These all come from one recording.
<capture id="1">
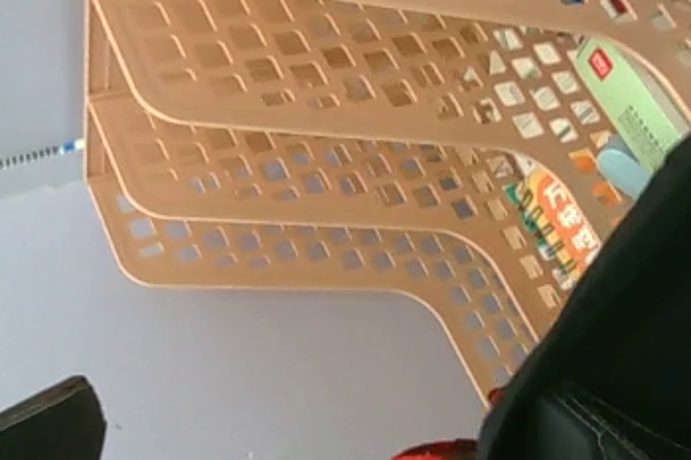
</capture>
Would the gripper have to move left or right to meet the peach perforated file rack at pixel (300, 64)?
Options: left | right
left
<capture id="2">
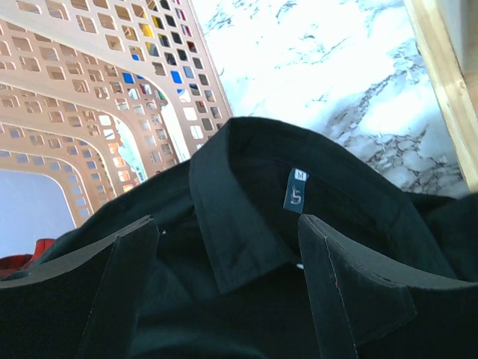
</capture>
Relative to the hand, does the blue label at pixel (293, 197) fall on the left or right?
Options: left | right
right
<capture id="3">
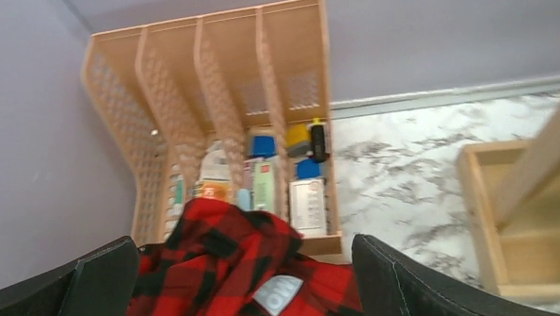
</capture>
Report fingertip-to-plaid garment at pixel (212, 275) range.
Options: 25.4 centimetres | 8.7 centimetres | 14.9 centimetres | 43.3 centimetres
25.4 centimetres
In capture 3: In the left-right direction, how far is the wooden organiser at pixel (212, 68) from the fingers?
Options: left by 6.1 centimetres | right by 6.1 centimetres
left by 6.1 centimetres
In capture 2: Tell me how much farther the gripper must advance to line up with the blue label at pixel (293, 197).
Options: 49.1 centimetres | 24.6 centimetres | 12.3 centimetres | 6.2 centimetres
6.2 centimetres
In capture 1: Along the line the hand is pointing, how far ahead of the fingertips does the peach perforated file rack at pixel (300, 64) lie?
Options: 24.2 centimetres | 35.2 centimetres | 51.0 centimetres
24.2 centimetres
